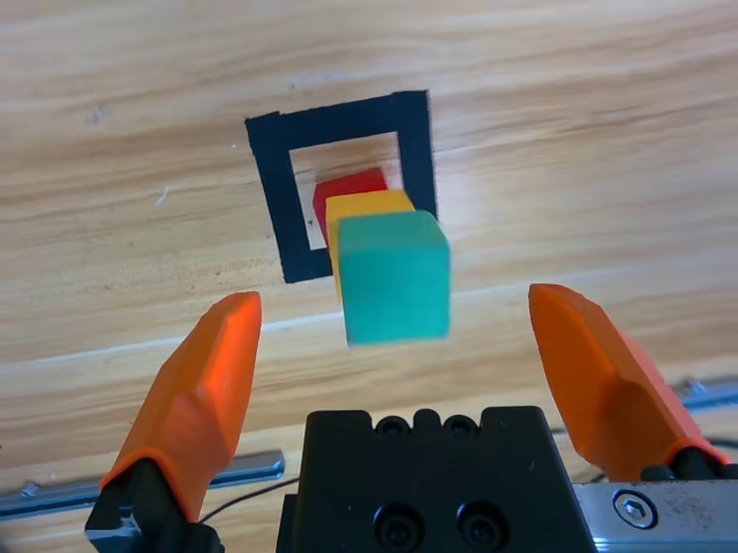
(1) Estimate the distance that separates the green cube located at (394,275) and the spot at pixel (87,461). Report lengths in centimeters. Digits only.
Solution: 32.8
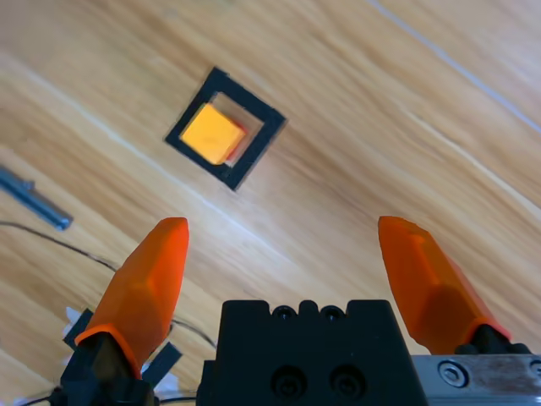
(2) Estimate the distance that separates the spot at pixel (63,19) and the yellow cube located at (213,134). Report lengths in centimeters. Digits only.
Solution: 24.5
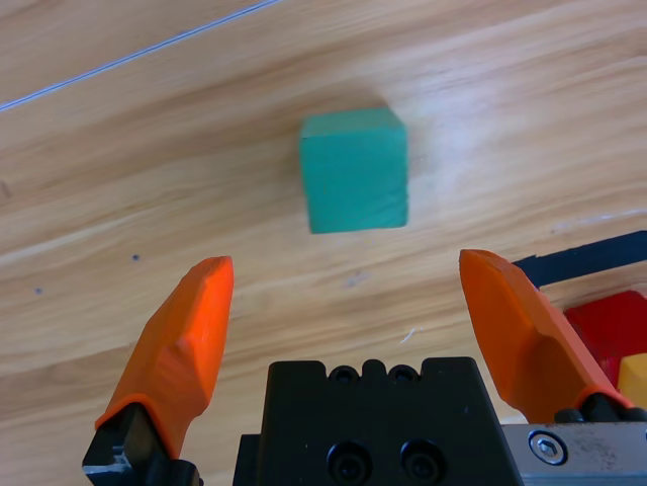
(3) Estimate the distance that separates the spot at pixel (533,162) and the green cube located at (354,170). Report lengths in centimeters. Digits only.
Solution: 9.7
